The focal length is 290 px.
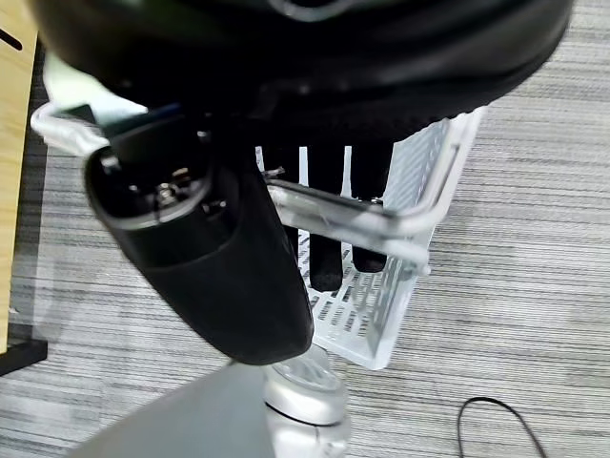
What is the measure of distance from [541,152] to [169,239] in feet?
2.203

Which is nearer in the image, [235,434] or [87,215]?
[235,434]

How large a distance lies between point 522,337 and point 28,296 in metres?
0.968

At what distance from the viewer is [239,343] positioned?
69 mm

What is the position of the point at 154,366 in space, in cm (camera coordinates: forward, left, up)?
(57.2, 29.6, -25.5)

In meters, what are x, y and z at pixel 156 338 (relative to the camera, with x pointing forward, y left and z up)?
(0.573, 0.293, -0.199)

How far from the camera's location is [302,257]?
142mm

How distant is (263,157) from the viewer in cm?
11.2

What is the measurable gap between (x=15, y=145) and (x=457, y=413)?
92.5cm

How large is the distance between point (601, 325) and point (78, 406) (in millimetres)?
1007

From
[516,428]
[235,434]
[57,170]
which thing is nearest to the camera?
[235,434]

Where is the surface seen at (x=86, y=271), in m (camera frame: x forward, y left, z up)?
(0.586, 0.443, -0.067)

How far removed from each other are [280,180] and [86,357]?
27.32 inches

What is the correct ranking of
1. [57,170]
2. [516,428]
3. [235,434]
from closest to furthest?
[235,434] < [516,428] < [57,170]

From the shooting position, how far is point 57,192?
594mm

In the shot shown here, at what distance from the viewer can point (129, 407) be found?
0.573 meters

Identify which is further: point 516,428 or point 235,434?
point 516,428

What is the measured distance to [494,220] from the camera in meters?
0.523

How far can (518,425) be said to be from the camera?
50.8cm

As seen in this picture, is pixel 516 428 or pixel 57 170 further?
pixel 57 170

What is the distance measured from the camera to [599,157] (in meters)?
0.509

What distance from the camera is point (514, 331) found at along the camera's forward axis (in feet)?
1.687

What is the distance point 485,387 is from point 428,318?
0.513 ft
